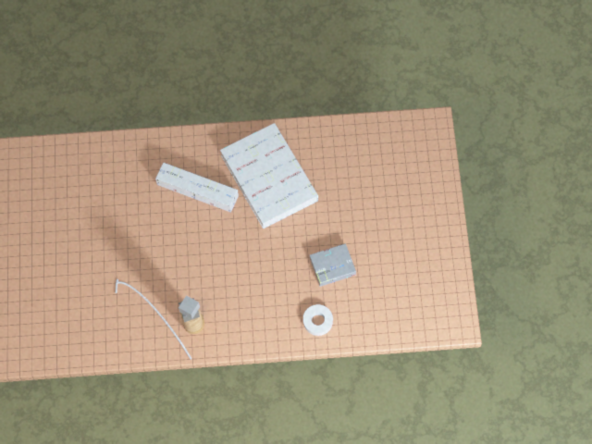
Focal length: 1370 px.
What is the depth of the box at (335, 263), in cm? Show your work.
Actual span ≈ 8.9 cm
Opposite edges: (314, 270), (350, 259)
Span in the image = √((350 - 314)² + (270 - 259)²) = 38 px
Distance from the camera = focal length · actual span / span in the image = 1370 · 8.9 / 38 = 320.9 cm
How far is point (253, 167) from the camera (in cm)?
325.6
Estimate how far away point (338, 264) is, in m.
3.171
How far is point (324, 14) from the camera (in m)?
4.444
